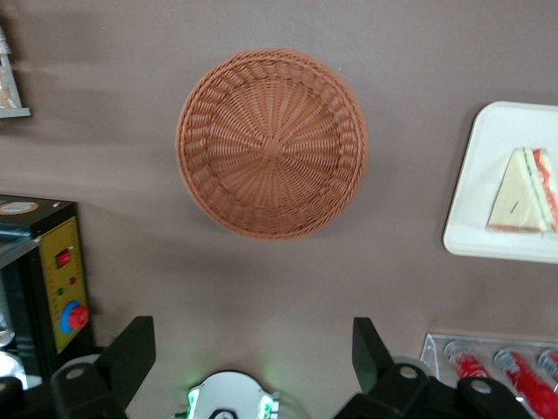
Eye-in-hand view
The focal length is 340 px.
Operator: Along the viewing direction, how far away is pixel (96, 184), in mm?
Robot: I'd estimate 602 millimeters.
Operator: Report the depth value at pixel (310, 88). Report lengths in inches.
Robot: Around 20.3 inches.
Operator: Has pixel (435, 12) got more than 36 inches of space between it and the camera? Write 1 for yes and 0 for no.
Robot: 0
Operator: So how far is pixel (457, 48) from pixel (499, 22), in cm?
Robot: 6.3 centimeters or so.
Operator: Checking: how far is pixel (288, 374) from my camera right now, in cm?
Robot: It's about 73.6 centimeters away.
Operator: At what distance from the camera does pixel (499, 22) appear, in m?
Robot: Its depth is about 0.493 meters.
